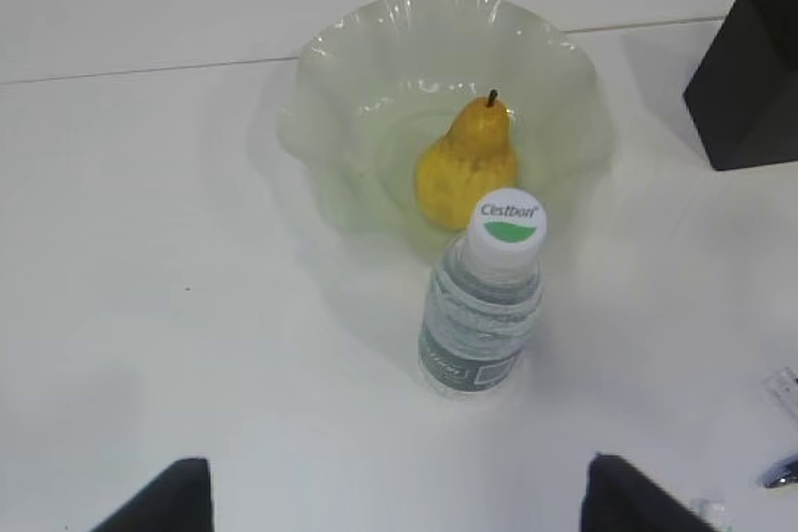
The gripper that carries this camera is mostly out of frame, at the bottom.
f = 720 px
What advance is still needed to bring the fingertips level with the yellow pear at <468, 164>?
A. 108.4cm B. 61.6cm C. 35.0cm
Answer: C. 35.0cm
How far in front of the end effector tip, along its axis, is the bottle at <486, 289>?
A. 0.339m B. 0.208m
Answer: B. 0.208m
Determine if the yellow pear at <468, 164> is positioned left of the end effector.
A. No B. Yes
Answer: A. No
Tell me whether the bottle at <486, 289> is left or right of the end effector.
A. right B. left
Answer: A. right
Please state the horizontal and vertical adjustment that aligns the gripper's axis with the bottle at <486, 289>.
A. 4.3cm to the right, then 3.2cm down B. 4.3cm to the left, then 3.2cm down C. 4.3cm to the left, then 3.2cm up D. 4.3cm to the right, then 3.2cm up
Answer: A. 4.3cm to the right, then 3.2cm down
